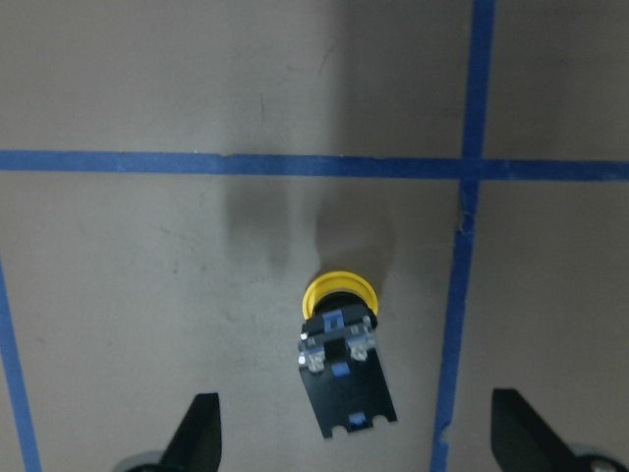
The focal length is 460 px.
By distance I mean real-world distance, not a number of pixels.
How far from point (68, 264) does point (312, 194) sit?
0.128m

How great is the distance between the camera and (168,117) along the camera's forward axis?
209mm

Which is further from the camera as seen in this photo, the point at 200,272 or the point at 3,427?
the point at 3,427

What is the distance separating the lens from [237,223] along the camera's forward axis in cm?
22.4

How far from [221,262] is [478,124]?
140 mm

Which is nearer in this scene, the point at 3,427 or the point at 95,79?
the point at 95,79

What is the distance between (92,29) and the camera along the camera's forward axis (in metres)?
0.198

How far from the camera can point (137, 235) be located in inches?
8.87

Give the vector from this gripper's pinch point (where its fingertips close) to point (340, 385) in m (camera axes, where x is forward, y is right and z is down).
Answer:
(0.009, -0.004, -0.002)

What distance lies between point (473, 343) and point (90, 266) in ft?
0.664

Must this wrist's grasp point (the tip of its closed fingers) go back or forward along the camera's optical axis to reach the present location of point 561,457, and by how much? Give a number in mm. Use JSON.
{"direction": "back", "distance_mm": 51}

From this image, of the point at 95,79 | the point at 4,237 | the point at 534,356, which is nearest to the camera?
the point at 95,79

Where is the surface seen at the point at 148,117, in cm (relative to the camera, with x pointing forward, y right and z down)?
(20.9, -7.7, -5.5)

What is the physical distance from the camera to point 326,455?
0.874 feet

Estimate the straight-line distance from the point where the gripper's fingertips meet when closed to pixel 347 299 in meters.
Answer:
0.061

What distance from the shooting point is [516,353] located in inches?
9.67

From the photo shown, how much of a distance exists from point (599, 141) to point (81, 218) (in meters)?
0.250

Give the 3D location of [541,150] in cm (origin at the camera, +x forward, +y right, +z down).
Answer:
(21.3, 10.5, -4.1)

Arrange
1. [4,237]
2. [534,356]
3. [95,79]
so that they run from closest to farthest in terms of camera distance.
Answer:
1. [95,79]
2. [4,237]
3. [534,356]

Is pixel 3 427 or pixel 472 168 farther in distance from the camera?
pixel 3 427

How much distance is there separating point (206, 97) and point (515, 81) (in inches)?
5.47

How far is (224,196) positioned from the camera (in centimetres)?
22.0

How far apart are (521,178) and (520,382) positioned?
0.374 ft

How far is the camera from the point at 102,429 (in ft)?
0.852

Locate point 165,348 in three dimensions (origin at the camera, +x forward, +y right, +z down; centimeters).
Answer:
(24.4, -8.1, 5.9)

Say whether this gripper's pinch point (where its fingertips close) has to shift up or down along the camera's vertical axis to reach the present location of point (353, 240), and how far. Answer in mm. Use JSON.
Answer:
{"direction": "up", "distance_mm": 56}

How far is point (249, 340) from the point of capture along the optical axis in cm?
24.3
